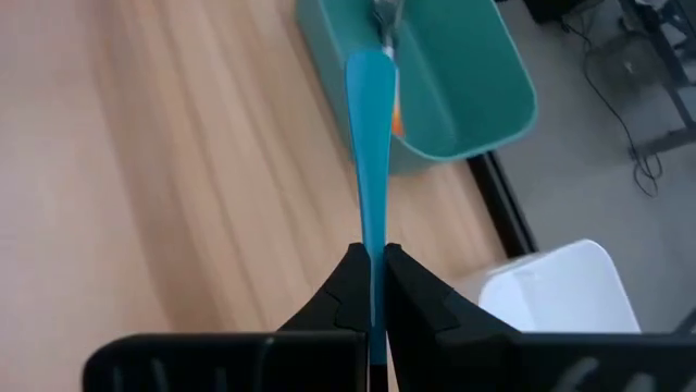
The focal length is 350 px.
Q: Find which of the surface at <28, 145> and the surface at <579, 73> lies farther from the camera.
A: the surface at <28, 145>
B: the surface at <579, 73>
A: B
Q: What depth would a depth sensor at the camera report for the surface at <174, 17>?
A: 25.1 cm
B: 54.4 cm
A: A
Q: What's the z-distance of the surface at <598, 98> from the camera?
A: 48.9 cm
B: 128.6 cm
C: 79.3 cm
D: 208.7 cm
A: D
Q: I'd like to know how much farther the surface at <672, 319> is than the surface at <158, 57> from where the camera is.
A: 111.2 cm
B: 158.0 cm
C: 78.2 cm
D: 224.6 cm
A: B
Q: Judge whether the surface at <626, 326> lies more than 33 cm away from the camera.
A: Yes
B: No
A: B
